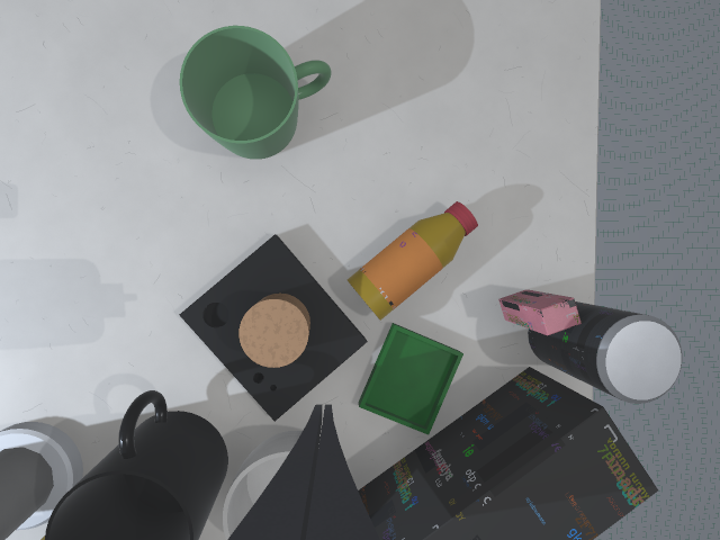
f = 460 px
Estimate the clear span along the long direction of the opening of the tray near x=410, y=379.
3.0 inches.
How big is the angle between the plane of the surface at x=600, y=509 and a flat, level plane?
0°.
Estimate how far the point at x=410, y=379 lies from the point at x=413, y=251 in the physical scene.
5.1 inches.
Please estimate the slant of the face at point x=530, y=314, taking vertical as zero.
0°.
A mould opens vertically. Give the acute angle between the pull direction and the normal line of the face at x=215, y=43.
88°.
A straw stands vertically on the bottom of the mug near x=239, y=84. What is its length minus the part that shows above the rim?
3.0 inches.
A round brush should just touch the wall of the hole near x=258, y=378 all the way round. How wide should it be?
0.4 inches.
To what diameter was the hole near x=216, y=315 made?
0.9 inches.
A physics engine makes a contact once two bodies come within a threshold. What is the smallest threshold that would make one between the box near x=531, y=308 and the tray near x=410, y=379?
2.1 inches.
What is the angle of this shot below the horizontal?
85°.
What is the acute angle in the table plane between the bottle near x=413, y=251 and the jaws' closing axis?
39°.
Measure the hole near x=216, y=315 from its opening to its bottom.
0.3 inches.
